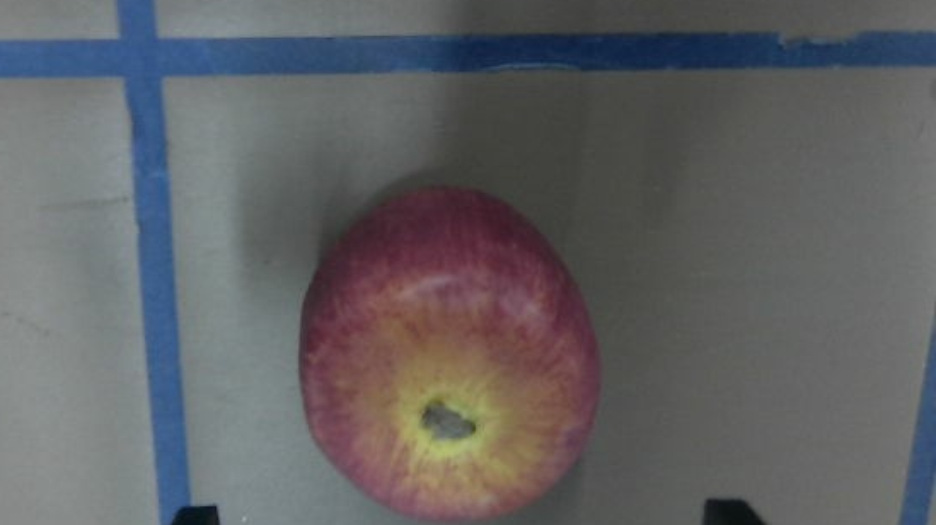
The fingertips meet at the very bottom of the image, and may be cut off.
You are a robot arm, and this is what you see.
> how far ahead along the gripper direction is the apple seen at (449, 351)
1.3 cm or so.
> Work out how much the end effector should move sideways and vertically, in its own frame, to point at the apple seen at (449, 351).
The gripper should go 0.1 cm left and 3.1 cm up.
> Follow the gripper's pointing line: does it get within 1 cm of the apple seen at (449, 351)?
No
